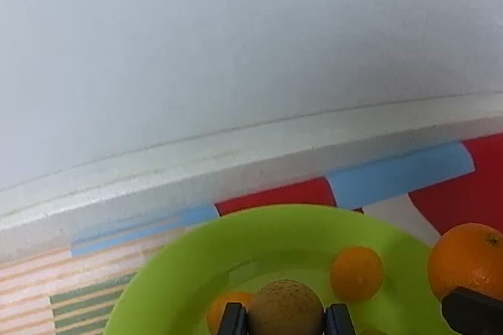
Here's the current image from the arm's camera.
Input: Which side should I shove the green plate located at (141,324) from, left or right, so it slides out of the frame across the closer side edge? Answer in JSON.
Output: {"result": "right"}
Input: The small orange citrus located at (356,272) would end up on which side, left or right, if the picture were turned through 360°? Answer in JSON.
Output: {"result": "right"}
